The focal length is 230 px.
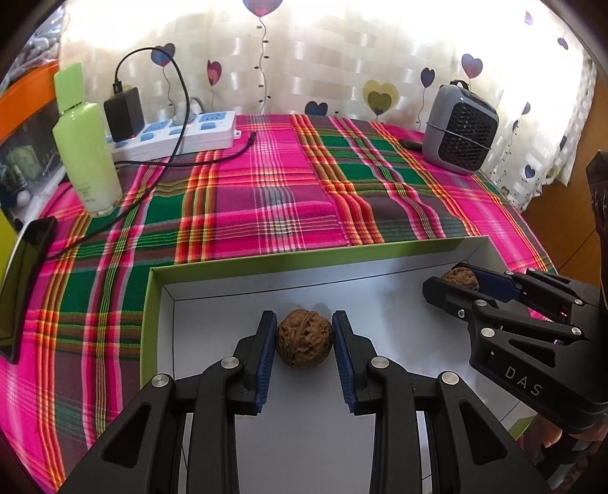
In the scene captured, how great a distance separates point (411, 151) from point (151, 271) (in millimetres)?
366

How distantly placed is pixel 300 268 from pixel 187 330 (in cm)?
7.5

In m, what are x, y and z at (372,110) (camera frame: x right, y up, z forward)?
(0.138, 0.294, 0.385)

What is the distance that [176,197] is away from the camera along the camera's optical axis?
0.603 ft

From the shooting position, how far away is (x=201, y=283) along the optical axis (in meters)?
0.12

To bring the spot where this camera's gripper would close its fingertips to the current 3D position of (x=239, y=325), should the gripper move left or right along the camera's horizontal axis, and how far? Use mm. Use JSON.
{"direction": "left", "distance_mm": 36}

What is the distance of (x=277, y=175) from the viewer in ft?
0.71

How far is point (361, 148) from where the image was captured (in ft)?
0.93

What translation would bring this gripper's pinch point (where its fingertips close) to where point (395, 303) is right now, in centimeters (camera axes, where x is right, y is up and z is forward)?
(6.2, 0.5, 1.5)

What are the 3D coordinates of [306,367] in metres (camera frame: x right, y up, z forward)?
(0.001, -0.053, 0.106)

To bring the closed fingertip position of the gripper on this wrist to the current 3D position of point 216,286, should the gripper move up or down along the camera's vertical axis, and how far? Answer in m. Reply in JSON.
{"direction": "up", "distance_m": 0.019}

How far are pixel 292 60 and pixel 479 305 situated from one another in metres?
0.40

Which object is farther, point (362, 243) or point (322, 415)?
point (362, 243)

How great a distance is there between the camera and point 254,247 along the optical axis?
6.34 inches

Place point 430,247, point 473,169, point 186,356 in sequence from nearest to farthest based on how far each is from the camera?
point 186,356
point 430,247
point 473,169

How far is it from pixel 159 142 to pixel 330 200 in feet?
0.68

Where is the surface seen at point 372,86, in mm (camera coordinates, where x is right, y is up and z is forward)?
(131, 327, 342)

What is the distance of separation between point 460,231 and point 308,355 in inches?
7.93

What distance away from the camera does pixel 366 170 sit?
245mm

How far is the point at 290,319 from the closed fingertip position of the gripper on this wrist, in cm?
2.0

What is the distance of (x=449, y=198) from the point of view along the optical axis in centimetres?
24.0

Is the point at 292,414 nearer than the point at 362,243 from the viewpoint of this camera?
Yes

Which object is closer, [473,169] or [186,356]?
[186,356]

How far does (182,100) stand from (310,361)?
0.45m

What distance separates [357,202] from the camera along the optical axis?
0.20 m

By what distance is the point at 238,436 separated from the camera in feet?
0.29

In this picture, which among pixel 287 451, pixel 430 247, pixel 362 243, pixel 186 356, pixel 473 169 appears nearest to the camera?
pixel 287 451
